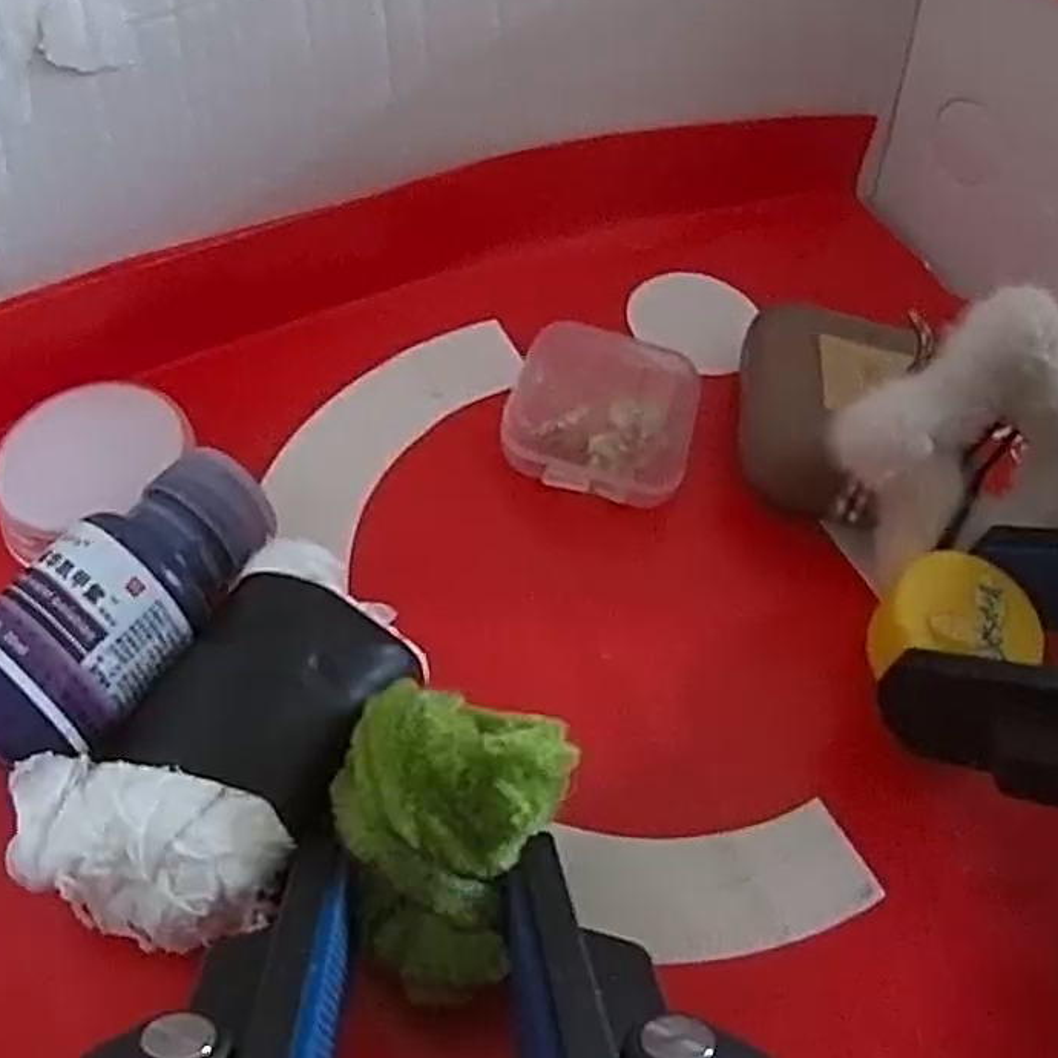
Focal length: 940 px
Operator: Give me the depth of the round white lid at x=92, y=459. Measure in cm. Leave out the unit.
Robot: 15
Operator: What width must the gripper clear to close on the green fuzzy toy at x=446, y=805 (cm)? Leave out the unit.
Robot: 2
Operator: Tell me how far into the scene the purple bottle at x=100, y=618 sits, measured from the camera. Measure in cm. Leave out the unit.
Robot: 12
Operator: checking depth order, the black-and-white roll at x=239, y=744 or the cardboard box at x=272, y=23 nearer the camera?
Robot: black-and-white roll
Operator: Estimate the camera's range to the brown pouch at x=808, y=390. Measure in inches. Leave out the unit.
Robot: 6
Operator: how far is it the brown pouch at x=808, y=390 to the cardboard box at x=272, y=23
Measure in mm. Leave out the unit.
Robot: 117
